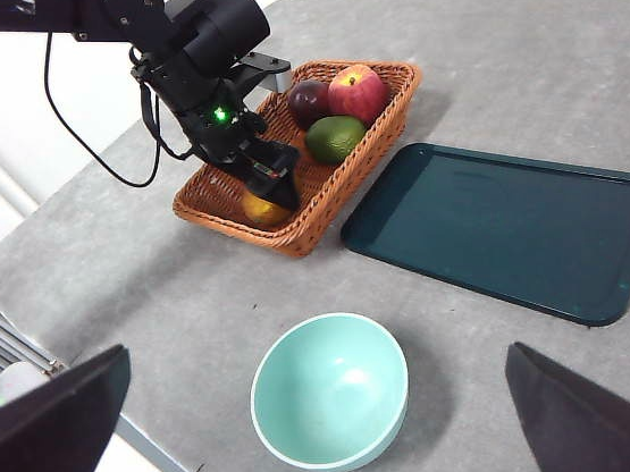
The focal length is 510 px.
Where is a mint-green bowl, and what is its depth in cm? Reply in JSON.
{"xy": [332, 392], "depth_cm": 42.0}
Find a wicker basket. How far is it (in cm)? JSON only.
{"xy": [311, 225], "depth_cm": 51.6}
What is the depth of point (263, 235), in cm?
49.1
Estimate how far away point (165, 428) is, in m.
0.46
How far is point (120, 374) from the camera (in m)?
0.12
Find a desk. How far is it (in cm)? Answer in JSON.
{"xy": [490, 387], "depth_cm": 38.8}
